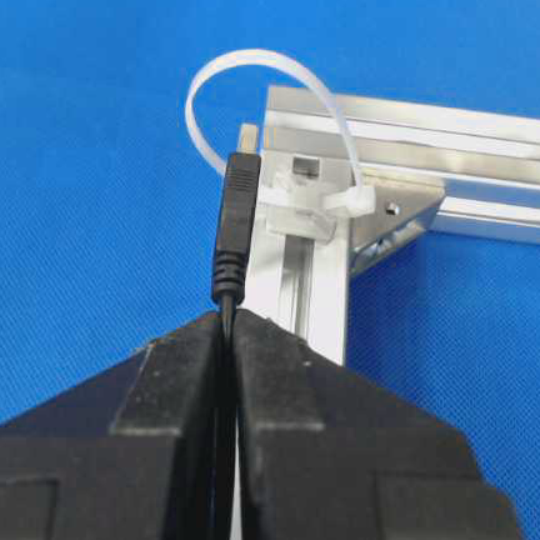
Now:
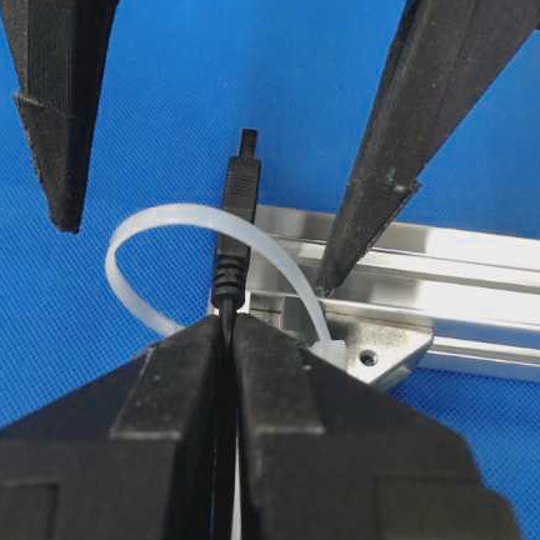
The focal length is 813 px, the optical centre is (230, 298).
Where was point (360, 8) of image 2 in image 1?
out of view
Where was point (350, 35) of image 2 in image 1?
out of view
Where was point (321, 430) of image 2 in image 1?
on the gripper
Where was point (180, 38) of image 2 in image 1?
out of view
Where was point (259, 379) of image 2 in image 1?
on the gripper
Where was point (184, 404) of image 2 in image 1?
on the gripper
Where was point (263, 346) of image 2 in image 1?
on the gripper
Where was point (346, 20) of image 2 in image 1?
out of view
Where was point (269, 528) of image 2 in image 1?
on the gripper
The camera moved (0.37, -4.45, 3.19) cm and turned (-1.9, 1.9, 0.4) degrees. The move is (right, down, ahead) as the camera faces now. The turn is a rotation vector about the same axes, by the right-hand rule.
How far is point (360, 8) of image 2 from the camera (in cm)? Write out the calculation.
Match in image 1: out of view, so can't triangulate
Estimated depth ≈ 27.4 cm
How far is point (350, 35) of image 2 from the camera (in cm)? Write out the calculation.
Match in image 1: out of view, so can't triangulate
Estimated depth ≈ 26.7 cm
